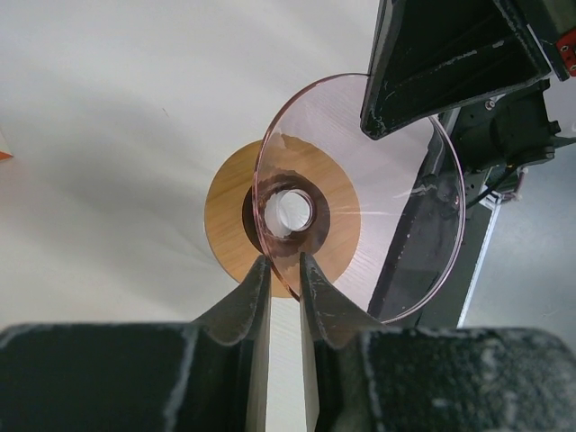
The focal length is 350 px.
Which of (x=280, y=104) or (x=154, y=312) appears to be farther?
(x=280, y=104)

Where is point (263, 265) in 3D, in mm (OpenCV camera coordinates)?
(-10, 17, 126)

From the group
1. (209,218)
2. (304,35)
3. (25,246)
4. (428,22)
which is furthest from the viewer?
(304,35)

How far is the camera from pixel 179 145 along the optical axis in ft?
1.262

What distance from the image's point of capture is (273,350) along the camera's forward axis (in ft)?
1.257

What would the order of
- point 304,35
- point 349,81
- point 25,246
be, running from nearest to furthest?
point 349,81
point 25,246
point 304,35

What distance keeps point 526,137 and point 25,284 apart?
21.18 inches

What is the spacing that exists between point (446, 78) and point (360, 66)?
357mm

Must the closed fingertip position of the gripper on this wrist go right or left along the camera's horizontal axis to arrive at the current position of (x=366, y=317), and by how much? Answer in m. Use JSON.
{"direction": "right", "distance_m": 0.020}

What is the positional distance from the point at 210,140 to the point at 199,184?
0.174 ft

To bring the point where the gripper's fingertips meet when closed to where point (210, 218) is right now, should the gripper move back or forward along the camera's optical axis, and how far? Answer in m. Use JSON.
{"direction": "forward", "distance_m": 0.094}

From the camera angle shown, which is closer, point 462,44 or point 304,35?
point 462,44

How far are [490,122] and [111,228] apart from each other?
46.7 cm

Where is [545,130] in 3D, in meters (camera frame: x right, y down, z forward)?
(0.276, -0.095, 0.377)

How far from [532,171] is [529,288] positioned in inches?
7.34

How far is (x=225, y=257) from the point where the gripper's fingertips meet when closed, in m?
0.103

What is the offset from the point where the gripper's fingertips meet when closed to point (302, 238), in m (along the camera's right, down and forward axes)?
(0.010, -0.003, 0.102)

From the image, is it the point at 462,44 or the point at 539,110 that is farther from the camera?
the point at 539,110

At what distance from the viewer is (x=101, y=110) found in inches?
14.33

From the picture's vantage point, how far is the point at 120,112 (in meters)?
0.370

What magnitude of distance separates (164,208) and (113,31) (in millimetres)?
203

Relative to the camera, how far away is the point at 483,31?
0.135 metres

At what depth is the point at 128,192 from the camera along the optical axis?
1.180ft

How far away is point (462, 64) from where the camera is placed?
147 mm

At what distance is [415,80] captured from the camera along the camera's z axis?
158 millimetres

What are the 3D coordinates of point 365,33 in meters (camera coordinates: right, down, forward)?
(0.105, -0.260, 0.490)

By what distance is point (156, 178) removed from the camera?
0.371m
